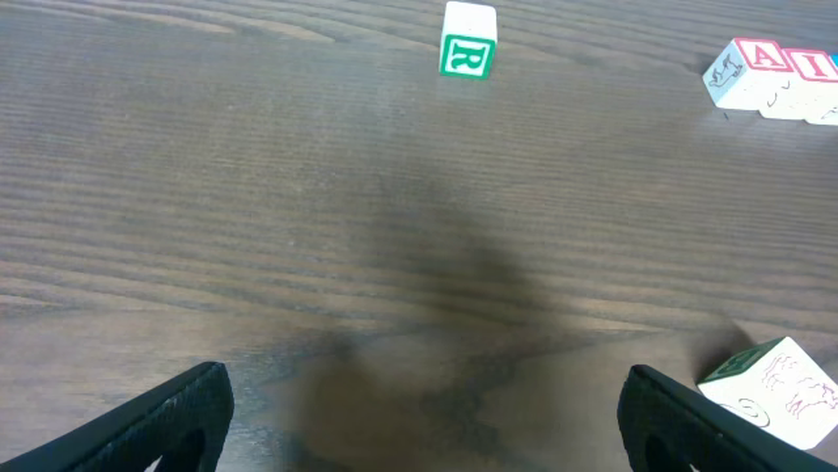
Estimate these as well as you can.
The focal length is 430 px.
What would it take, sideways and vertically, for the arm to point at the block at pixel [469, 25]? Spell it out.
Right by twenty-seven millimetres, up by seventy-four millimetres.
How far forward, along the gripper's axis, is the block at pixel [469, 25] from the tips of the jaws? Spell it out.
Two hundred one millimetres.
The cube at pixel [749, 71] right of the gripper? Reply YES or NO.
YES.
If we only count the gripper's forward direction, how far is the cube at pixel [749, 71] from the fingertips? Spell it out.
One hundred ninety-nine millimetres.
Which direction, up or down in its own view, must the hand go to point right at the cube at pixel [749, 71]?
Up.
